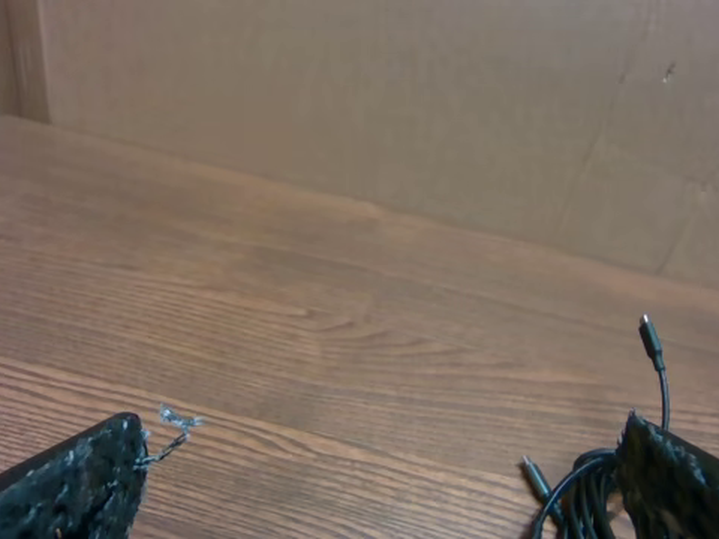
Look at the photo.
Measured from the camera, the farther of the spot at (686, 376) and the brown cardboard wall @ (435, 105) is the brown cardboard wall @ (435, 105).
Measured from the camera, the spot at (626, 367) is 41.2 cm away.
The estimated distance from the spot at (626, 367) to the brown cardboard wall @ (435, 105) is 34.3 cm.
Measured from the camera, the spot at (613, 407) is 36.5 cm away.
